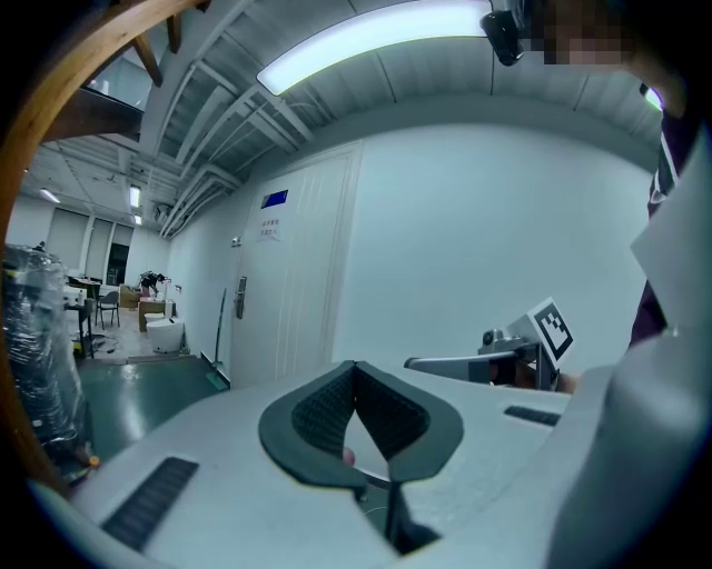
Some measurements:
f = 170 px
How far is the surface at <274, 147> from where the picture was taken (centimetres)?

145.9 cm

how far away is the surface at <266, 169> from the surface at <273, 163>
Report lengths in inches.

4.0 in

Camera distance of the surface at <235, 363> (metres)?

1.190 m

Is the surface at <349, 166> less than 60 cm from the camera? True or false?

false

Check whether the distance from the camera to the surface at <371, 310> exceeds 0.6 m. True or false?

true

